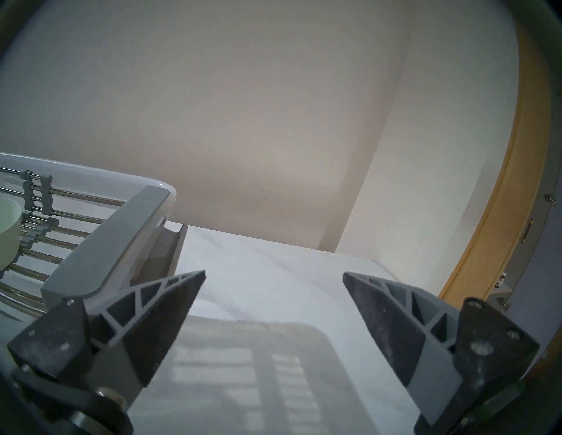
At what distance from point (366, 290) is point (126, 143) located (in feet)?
3.38

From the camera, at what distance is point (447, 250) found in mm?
623

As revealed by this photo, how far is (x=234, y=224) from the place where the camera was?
1031 millimetres

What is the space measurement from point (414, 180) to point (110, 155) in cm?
123.8

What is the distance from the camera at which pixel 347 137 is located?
38.38 inches

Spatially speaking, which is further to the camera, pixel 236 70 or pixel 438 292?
pixel 236 70

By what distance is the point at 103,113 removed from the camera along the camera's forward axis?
740mm

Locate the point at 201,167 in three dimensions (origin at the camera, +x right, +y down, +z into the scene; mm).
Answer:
(-327, -205, 903)

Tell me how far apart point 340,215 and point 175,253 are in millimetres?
1005

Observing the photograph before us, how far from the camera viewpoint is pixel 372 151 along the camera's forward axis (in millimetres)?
1021

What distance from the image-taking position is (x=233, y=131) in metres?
0.87

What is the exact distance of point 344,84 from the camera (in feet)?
2.89

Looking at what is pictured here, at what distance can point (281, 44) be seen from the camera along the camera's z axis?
776 millimetres

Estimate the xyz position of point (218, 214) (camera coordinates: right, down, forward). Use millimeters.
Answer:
(-279, -4, 997)

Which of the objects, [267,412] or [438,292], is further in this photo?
[438,292]

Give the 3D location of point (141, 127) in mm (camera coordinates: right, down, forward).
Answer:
(-549, -354, 796)

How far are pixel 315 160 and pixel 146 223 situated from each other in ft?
2.92

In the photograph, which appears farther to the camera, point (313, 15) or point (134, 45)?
point (313, 15)

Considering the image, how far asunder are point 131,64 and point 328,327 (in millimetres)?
1104

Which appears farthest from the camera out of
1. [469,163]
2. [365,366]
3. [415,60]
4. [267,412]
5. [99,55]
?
[415,60]

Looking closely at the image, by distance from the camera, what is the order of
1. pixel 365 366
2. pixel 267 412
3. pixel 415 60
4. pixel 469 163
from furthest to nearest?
pixel 415 60 → pixel 469 163 → pixel 365 366 → pixel 267 412

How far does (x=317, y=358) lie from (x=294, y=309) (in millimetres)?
126

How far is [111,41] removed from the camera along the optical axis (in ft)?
2.08
